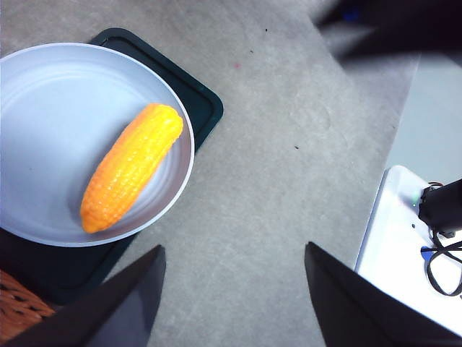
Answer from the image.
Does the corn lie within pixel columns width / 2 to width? no
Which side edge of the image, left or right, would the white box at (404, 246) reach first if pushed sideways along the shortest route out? right
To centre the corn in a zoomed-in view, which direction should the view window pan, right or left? left
